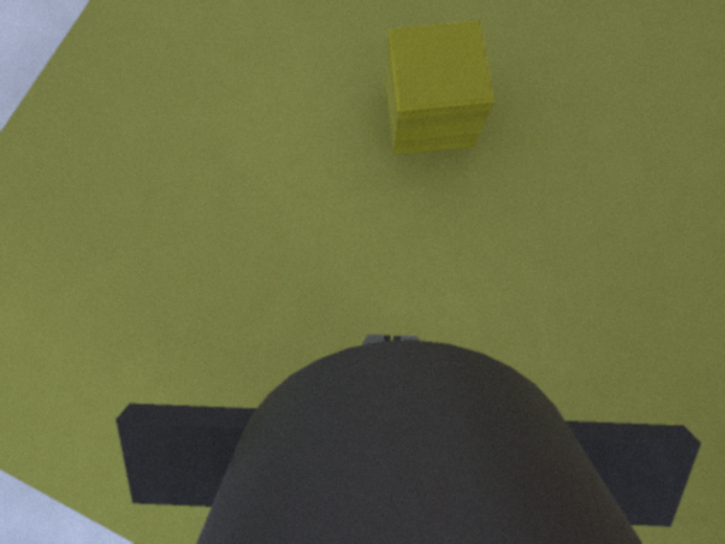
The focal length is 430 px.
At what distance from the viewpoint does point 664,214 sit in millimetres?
201

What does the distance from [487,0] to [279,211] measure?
0.519 feet

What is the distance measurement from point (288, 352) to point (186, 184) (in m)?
0.10

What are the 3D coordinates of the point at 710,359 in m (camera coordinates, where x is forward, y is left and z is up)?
(0.187, -0.151, -0.038)

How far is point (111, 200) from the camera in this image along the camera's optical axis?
210mm

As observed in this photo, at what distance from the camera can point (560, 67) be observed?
0.719 ft

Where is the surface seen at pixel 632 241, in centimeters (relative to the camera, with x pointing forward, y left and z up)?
(19.9, -12.5, 1.4)

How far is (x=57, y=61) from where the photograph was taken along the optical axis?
228 millimetres

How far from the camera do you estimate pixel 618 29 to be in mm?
223

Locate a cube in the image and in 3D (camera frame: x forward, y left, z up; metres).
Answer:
(438, 87), at (0.175, -0.031, 0.075)

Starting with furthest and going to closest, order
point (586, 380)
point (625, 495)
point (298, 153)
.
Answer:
1. point (298, 153)
2. point (586, 380)
3. point (625, 495)

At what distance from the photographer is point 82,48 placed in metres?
0.23

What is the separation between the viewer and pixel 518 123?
0.699 feet

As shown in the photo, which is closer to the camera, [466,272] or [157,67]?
[466,272]

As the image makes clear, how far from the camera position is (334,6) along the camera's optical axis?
0.757ft

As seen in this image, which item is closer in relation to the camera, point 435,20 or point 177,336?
point 177,336

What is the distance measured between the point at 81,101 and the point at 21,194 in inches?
2.20

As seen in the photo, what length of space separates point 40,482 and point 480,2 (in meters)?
0.31
